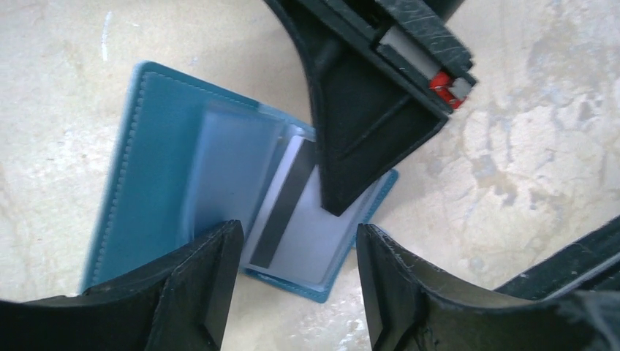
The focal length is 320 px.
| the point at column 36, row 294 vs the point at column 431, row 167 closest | the point at column 36, row 294 |
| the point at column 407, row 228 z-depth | 9 inches |
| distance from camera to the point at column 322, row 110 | 6 inches |
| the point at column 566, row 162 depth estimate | 11 inches |
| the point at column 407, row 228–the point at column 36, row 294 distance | 9 inches |
